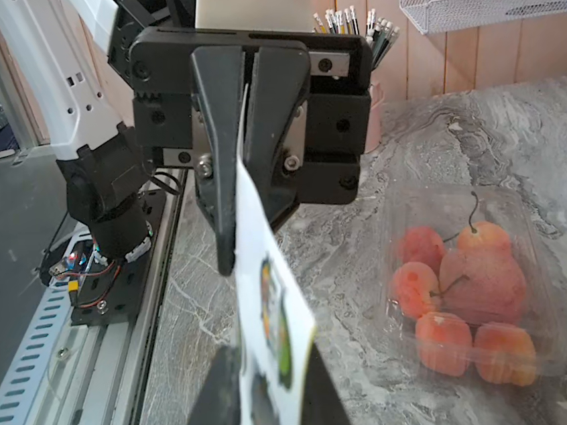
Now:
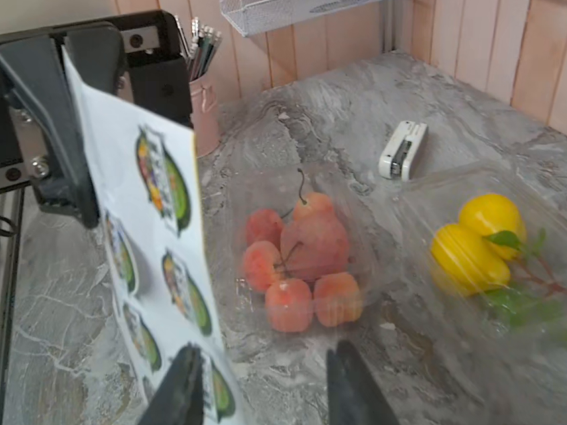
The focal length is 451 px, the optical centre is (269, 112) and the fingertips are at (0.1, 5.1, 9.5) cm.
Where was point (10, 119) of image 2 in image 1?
[190, 114]
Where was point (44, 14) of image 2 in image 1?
[247, 18]
